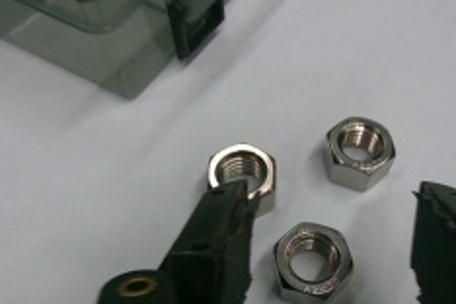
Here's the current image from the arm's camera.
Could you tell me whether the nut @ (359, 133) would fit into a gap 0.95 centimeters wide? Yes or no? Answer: no
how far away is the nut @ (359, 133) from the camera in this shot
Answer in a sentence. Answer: The estimated depth of the nut @ (359, 133) from the camera is 14.1 centimeters.
